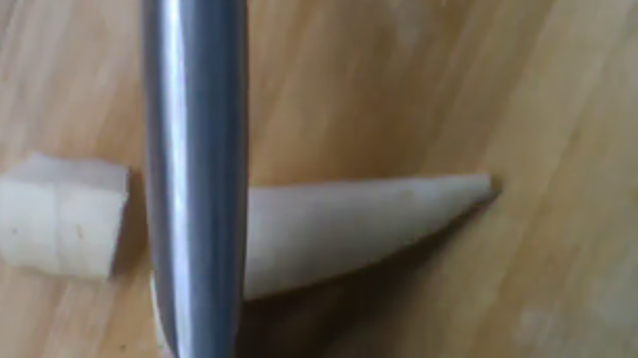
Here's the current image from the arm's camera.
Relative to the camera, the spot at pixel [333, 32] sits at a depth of 31 centimetres.
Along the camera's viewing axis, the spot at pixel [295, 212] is 29 centimetres out.
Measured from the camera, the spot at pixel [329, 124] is 31 centimetres away.
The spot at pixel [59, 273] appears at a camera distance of 30 centimetres.
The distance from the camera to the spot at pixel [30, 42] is 31 centimetres.
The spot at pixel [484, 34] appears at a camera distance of 31 centimetres.
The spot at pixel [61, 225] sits 29 centimetres from the camera.
